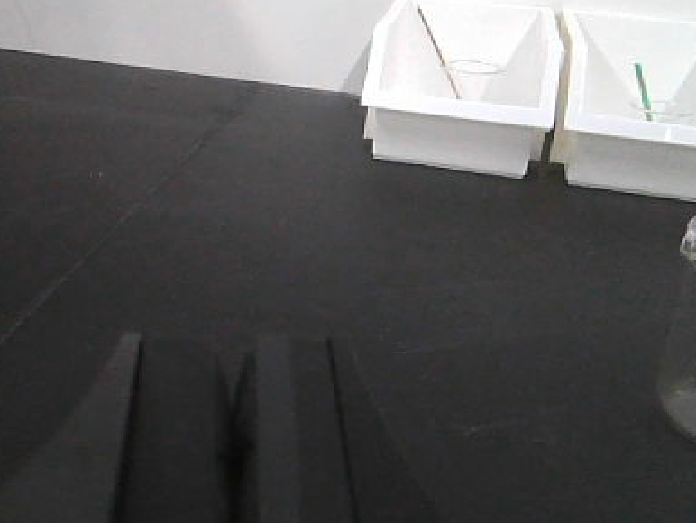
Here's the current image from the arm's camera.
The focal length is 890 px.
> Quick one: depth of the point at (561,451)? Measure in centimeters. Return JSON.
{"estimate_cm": 44.3}
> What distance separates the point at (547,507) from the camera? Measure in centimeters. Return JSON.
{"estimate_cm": 40.7}
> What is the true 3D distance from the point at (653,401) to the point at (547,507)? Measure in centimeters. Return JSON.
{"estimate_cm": 11.5}
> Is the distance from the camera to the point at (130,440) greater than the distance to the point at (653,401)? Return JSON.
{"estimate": false}
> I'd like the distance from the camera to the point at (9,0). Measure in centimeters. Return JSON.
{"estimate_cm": 95.9}
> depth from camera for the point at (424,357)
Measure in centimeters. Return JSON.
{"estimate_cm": 50.4}
